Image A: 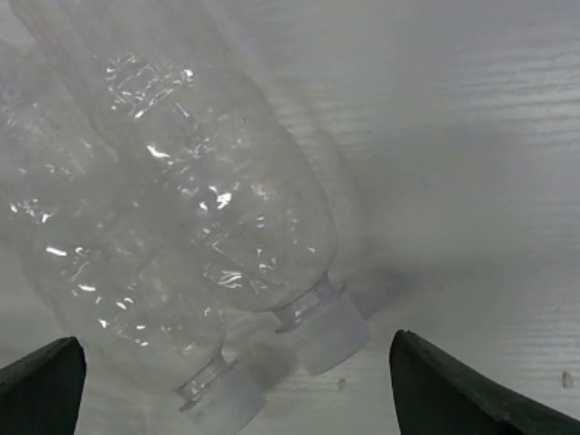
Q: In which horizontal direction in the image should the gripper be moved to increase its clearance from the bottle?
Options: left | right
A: right
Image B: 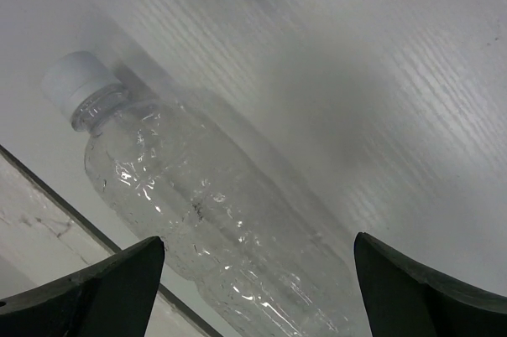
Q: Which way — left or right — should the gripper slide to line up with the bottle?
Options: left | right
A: left
